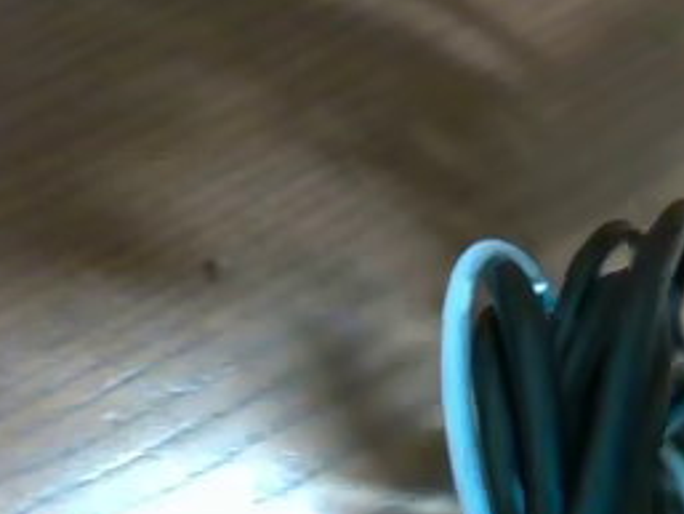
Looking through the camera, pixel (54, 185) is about 0.19m away.
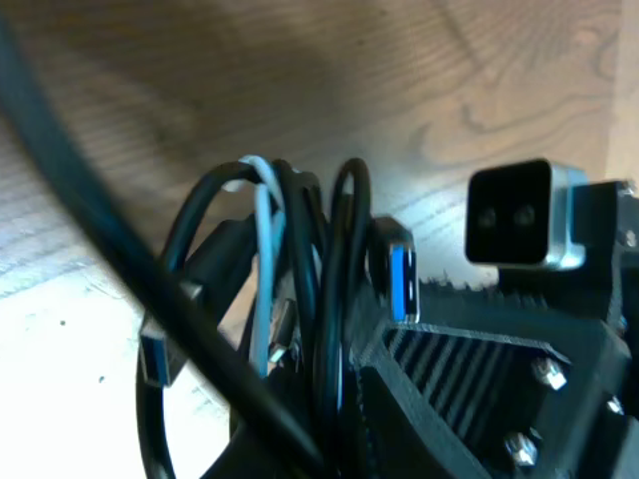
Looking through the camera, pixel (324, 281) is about 0.10m away.
